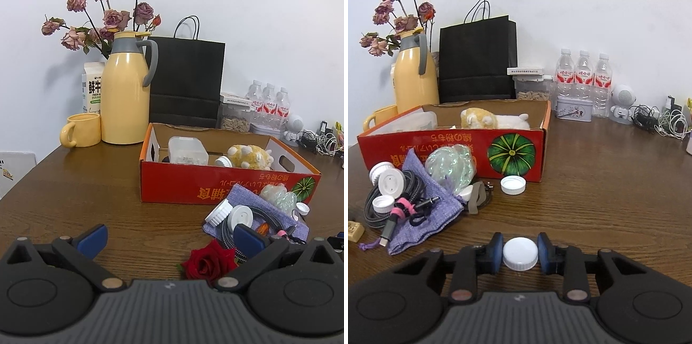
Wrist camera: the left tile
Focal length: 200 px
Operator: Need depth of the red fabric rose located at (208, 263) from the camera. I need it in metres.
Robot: 0.173 metres
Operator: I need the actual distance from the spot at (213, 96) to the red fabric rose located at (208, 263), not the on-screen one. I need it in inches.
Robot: 21.7 inches
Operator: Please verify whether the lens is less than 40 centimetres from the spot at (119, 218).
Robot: yes
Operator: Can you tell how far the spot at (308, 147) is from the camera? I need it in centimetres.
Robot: 70.0 centimetres
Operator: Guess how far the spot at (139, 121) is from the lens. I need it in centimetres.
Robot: 51.6 centimetres
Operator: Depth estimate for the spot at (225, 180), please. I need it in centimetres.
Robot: 28.6 centimetres
